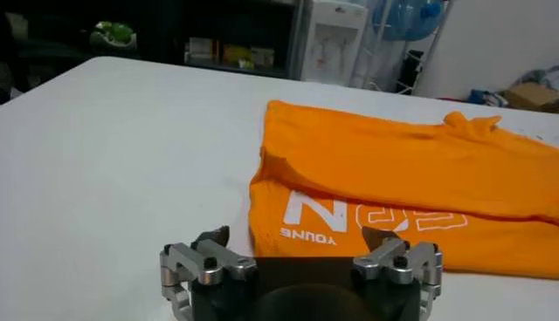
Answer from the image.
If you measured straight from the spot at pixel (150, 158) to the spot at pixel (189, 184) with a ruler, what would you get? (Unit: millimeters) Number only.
63

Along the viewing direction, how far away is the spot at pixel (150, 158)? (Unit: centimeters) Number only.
31.5

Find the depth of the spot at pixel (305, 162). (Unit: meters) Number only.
0.345

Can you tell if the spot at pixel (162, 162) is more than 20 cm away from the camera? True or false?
True.

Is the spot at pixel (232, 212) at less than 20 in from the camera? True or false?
True.

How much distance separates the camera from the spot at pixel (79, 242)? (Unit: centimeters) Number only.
21.7

